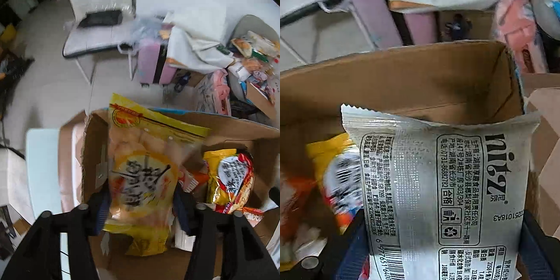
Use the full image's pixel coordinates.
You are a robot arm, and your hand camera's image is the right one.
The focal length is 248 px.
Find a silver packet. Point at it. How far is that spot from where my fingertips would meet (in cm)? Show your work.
Where the fingertips would meet: pixel (444, 216), depth ≈ 12.9 cm
Silver packet: pixel (441, 193), depth ≈ 9.6 cm
Ahead = object depth − fingertip depth = 9.6 − 12.9 = -3.3 cm
Right of the fingertips ≈ -0.2 cm
Down from the fingertips ≈ -1.9 cm
Straight-line distance = √(ahead² + right² + down²) = √((-3.3)² + (-0.2)² + (-1.9)²) = 3.8 cm
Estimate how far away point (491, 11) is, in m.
0.654
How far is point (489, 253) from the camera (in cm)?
10.1
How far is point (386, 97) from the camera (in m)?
0.191
